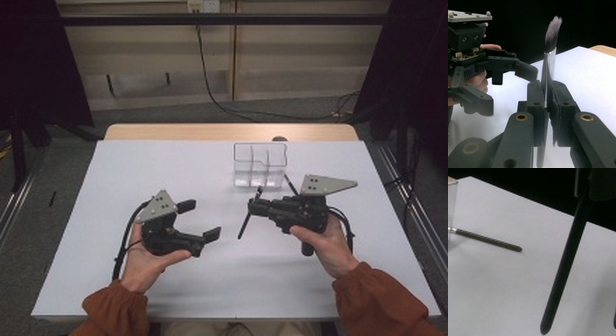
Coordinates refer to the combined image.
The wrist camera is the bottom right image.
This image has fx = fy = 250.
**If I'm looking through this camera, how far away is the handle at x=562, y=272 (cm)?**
Approximately 15.9 centimetres.

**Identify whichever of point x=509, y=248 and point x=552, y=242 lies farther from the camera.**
Point x=552, y=242, I'd say.

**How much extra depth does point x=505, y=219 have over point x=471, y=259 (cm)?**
Point x=505, y=219 is 13.0 centimetres farther back.

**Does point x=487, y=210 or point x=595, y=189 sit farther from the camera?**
Farther: point x=487, y=210

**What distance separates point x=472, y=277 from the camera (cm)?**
The camera is 29.4 centimetres from point x=472, y=277.

